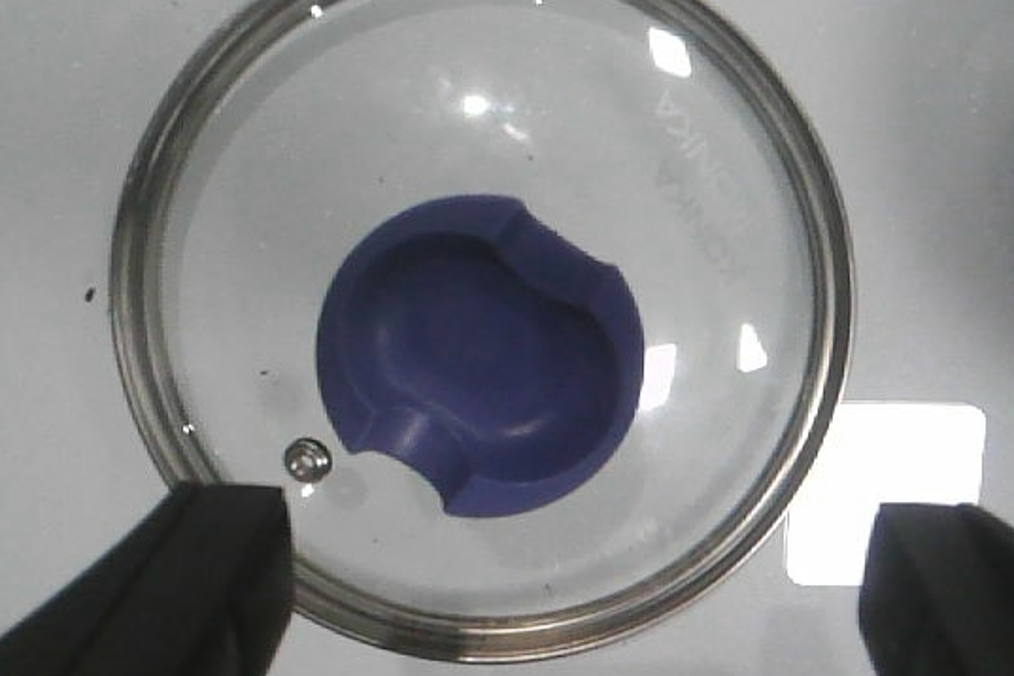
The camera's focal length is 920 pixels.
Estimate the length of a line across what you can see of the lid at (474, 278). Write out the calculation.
Real size ≈ 17.9 cm
Opposite edges: (219, 30), (753, 549)
Size in the image = √((753 − 219)² + (549 − 30)²) = 745 px
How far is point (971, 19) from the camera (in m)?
0.230
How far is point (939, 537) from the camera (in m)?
0.097
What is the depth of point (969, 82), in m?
0.232
